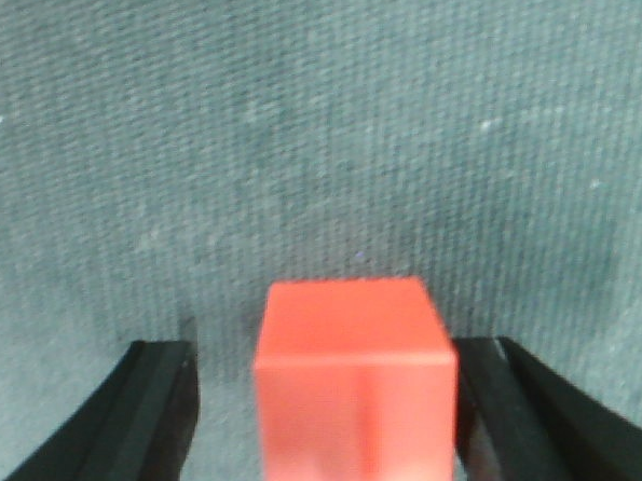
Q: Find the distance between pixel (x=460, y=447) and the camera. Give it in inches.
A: 4.0 inches
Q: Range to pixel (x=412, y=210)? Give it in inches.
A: 4.4 inches
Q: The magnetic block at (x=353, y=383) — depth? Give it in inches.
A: 3.7 inches
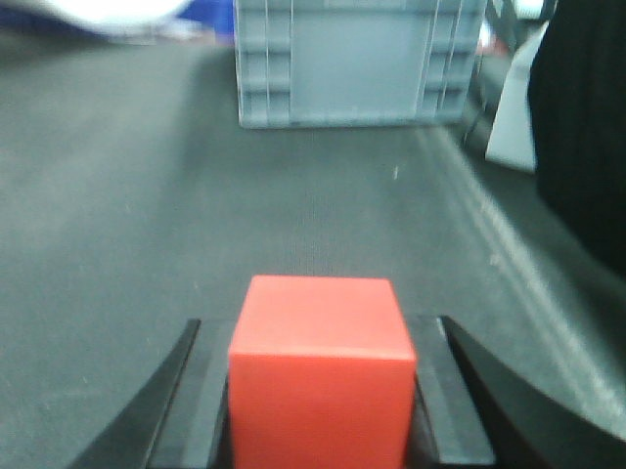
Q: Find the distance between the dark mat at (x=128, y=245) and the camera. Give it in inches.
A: 20.5 inches
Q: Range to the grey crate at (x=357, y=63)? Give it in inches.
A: 30.3 inches
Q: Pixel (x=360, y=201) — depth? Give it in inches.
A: 24.2 inches
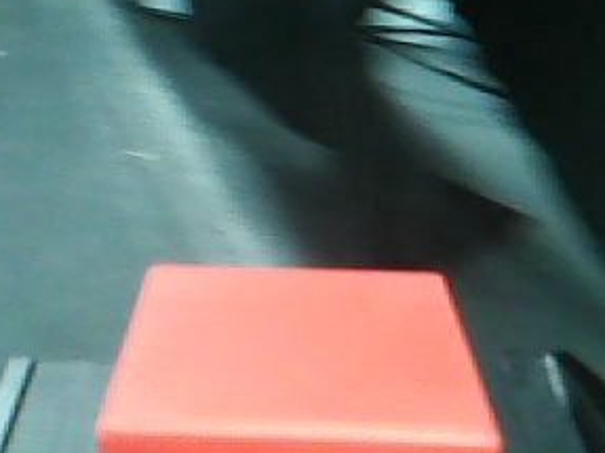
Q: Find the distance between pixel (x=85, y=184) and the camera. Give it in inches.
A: 25.7 inches
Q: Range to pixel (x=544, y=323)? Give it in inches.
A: 21.5 inches
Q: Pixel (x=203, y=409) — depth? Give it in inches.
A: 3.7 inches
